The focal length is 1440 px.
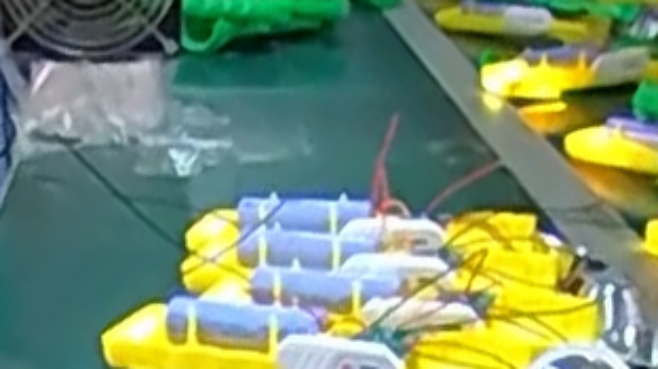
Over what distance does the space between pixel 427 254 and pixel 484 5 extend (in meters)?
0.693

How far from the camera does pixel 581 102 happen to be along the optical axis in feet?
3.537

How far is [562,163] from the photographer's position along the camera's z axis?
90.0 centimetres

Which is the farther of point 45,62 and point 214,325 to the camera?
point 45,62

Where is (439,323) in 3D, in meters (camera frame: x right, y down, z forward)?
(0.042, 0.053, 0.552)

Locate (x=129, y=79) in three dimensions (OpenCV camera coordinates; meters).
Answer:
(-0.125, -0.066, 0.906)

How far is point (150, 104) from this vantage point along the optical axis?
91.7cm

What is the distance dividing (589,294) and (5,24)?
0.445 metres

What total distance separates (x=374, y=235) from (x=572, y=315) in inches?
4.58

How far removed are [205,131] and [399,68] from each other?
0.904ft

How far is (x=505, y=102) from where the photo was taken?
101.8 centimetres

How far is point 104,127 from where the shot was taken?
88.8 cm

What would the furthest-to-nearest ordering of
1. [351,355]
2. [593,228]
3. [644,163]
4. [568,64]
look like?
[568,64] → [644,163] → [593,228] → [351,355]

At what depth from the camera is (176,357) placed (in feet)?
1.820

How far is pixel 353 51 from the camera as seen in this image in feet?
4.149

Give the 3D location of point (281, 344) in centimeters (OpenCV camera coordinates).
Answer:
(-1.8, 5.9, 53.6)

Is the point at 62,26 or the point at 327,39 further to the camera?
the point at 327,39

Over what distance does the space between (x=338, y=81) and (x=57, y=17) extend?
349 millimetres

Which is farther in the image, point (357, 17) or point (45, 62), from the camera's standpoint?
point (357, 17)

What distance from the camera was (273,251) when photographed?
64.2cm

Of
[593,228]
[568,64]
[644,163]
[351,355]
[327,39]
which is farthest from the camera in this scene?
[327,39]

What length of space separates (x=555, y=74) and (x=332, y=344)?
1.865 ft

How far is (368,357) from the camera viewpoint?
51.8 centimetres
